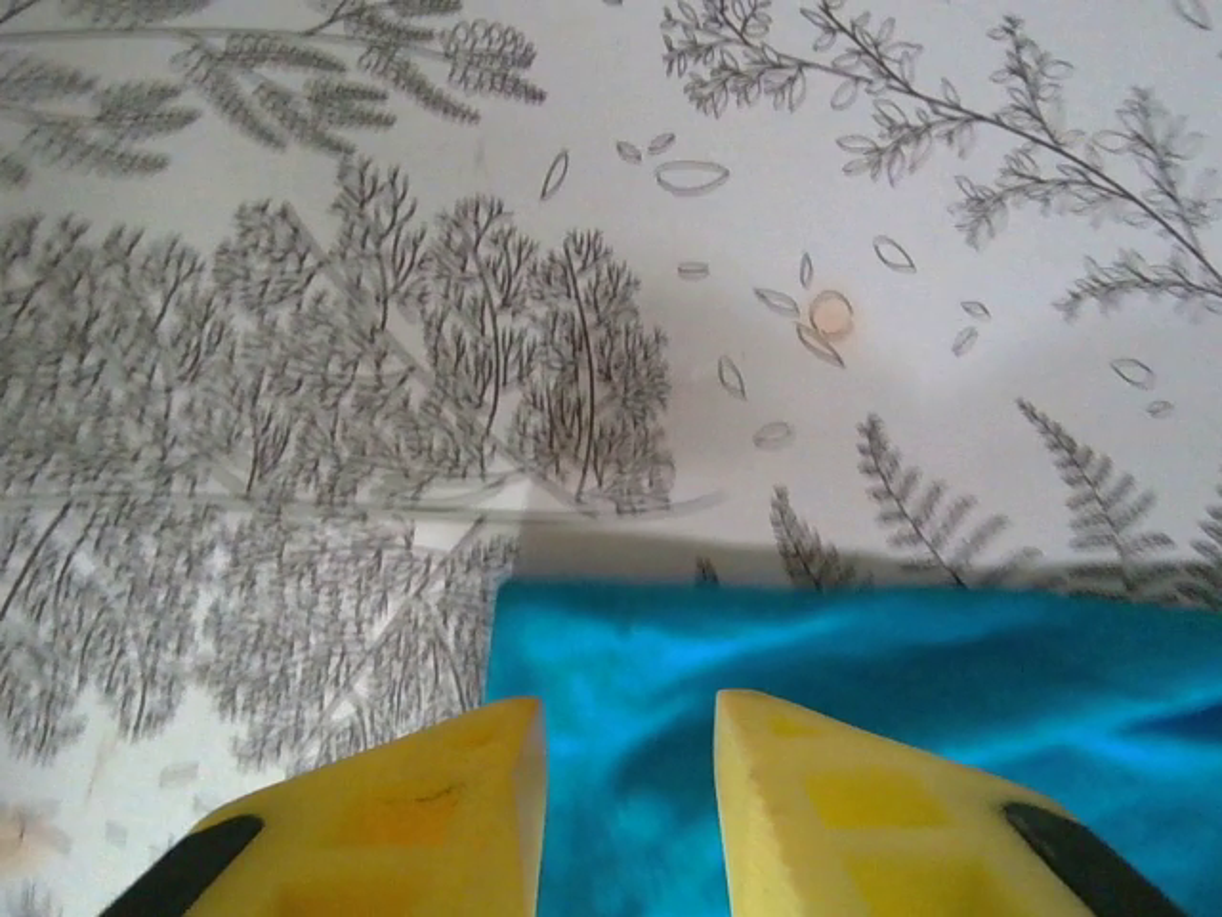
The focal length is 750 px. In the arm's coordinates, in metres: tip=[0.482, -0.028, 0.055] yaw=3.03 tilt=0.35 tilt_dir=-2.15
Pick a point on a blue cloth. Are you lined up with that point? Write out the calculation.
Blue cloth: pixel (1089, 702)
Going straight down, the gripper lands at: (602, 647)
Gap right in the picture ≈ 0.088 m
Gap up in the picture ≈ -0.017 m
Picture right, in the arm's axes = (cos(yaw), sin(yaw)) = (cos(3.03), sin(3.03)) = (-0.994, 0.111)
Picture up, in the arm's axes = (-sin(yaw), cos(yaw)) = (-0.111, -0.994)
Move = gap right × picture right + gap up × picture up = 0.088 × (-0.994, 0.111) + (-0.017) × (-0.111, -0.994) = (-0.086, 0.027) m
New position = tip + move = (0.482, -0.028) + (-0.086, 0.027) = (0.396, -0.001) m
Distance to move = √((-0.086)² + 0.027²) = 0.090 m
Lined up (within 0.02 m)? 0.090 ≥ 0.02, so no
